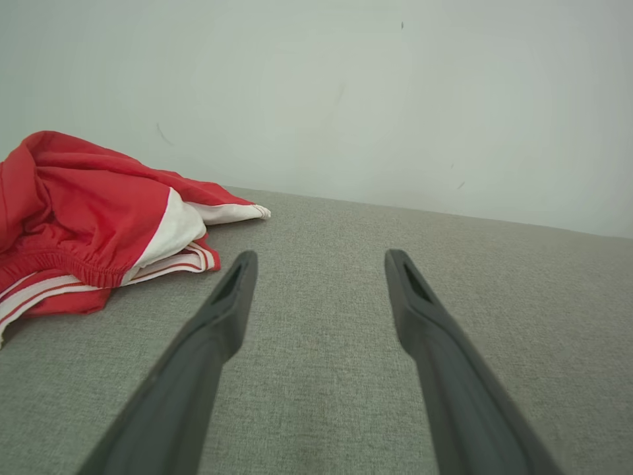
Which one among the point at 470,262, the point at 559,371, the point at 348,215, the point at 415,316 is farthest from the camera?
the point at 348,215

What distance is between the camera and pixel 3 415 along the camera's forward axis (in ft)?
0.55

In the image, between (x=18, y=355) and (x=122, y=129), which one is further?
(x=122, y=129)

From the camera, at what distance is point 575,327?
0.889 ft

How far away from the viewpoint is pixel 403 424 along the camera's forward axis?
190 mm

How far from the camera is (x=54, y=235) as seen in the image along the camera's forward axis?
0.719 ft

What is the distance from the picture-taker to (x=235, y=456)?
169 millimetres

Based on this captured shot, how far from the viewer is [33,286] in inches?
8.37

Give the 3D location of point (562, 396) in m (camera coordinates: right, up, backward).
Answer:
(0.164, -0.107, -0.215)

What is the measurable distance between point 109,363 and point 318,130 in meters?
0.46

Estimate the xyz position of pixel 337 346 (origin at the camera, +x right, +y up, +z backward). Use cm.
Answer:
(1.4, -7.5, -22.6)

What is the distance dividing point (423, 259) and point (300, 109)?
347 millimetres

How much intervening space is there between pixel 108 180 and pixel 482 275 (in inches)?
13.24

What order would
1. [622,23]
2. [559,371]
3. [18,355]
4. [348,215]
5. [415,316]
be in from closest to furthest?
[415,316], [18,355], [559,371], [348,215], [622,23]

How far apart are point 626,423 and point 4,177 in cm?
44.8

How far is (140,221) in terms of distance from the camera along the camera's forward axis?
0.23 meters

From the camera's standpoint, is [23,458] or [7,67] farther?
[7,67]

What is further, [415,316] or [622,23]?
[622,23]

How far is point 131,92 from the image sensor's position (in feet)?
1.73

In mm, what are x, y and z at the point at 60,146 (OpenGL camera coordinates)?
(-211, 75, -258)

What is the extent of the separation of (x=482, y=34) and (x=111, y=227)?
568 mm

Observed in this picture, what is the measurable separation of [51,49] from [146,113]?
17.2cm

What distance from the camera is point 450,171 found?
592 mm
